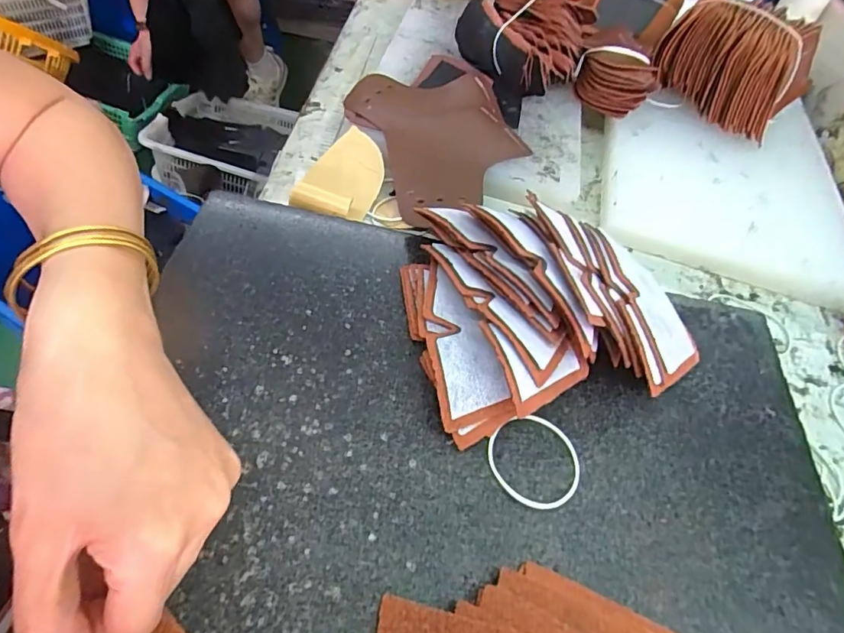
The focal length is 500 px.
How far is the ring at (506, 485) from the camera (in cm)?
26.6
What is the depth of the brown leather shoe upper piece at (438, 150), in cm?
43.9
